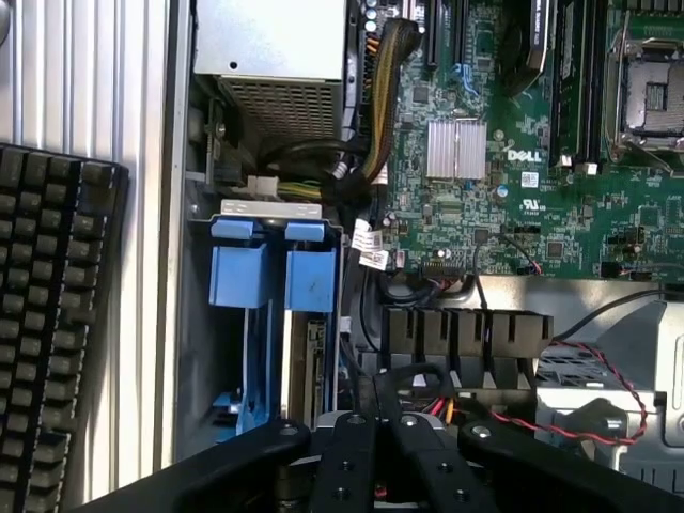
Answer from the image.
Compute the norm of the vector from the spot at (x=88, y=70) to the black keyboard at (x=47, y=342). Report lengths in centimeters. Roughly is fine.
Best guess: 22 cm.
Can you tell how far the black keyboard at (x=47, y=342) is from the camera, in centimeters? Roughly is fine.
Around 31 cm.
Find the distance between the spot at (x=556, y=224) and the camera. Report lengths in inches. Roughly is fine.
The spot at (x=556, y=224) sits about 13 in away.
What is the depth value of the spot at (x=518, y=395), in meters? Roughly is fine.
It's roughly 0.25 m from the lens.
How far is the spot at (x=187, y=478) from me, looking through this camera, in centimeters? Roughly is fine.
8 cm from the camera.
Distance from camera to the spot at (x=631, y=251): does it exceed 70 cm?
no
